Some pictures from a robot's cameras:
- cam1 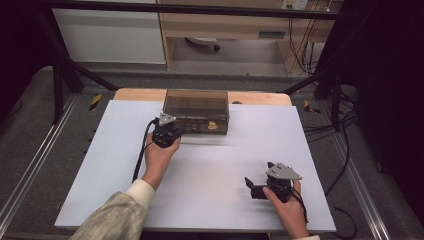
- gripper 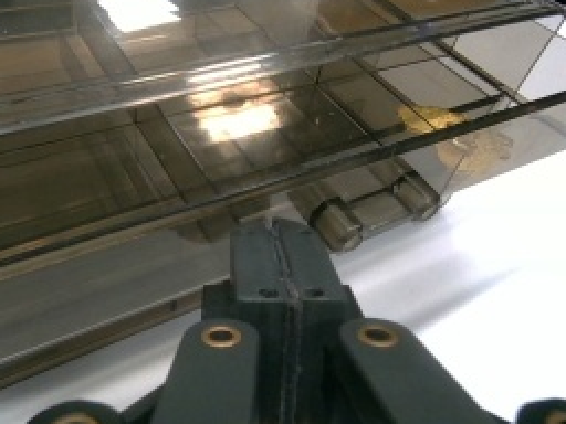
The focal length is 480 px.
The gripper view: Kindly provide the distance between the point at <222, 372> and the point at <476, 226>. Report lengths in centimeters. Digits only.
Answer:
22.3
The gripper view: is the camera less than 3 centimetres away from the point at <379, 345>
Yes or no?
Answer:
No
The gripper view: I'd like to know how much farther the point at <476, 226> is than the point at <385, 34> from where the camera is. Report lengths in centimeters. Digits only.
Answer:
11.2
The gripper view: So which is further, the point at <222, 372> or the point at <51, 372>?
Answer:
point at <51, 372>
